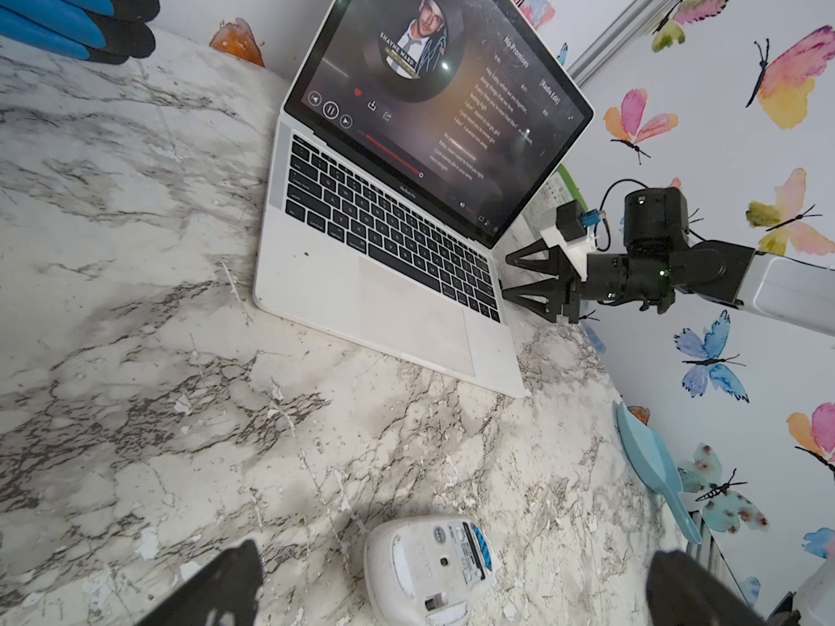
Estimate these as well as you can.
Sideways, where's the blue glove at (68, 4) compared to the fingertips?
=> 23.1 centimetres to the left
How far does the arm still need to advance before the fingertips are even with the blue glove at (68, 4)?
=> 24.6 centimetres
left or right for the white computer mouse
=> Left
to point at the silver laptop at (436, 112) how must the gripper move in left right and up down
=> 1.6 centimetres to the left, 8.4 centimetres up
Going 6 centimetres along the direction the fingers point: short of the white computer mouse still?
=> Yes
